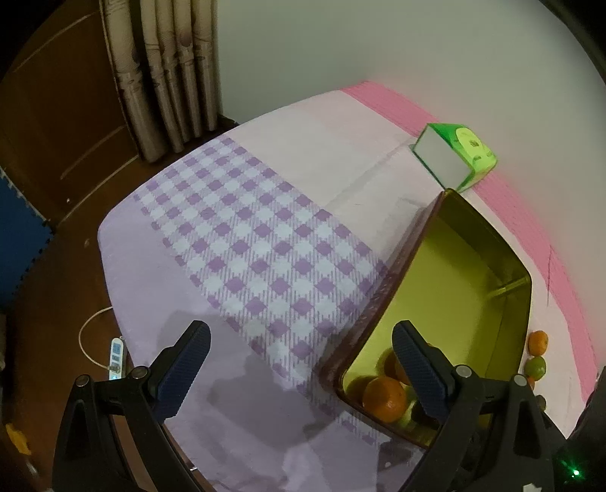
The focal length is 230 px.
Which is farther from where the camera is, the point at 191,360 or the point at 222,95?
the point at 222,95

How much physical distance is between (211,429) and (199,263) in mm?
144

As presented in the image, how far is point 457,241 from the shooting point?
0.243 m

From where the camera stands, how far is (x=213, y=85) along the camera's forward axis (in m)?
0.751

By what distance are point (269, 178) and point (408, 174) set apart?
184 mm

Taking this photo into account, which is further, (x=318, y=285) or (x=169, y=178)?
(x=169, y=178)

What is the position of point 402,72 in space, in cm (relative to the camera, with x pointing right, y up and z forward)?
(21.9, 40.0, 35.2)

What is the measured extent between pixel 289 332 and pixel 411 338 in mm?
110

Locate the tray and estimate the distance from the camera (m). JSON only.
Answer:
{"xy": [474, 295], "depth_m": 0.218}

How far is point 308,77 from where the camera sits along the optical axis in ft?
1.709

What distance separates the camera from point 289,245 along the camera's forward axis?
0.210 meters

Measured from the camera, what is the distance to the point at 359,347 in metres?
0.136

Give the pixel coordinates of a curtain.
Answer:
(167,72)

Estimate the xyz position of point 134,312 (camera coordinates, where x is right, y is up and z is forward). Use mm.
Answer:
(-148, -49, 165)

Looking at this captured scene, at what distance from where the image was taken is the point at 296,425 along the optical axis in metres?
0.150

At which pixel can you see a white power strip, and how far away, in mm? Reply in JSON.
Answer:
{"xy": [116, 352], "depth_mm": 532}

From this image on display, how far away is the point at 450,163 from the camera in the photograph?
25.6cm

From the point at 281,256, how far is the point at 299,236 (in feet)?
0.088

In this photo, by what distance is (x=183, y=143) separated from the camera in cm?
90.6

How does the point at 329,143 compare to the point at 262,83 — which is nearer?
the point at 329,143
